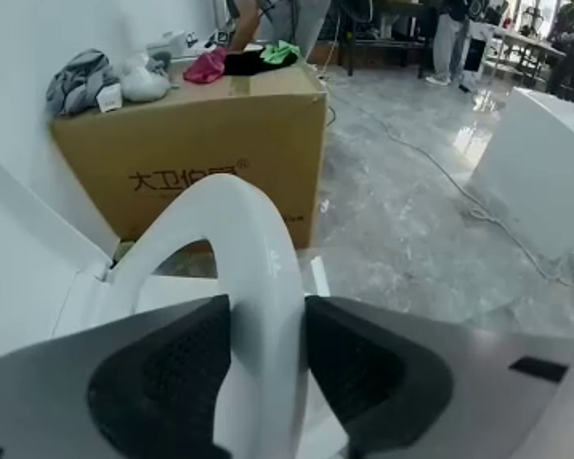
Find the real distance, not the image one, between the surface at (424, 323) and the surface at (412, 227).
1225 mm

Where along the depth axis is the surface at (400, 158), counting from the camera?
1506 mm

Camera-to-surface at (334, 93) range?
2178 mm

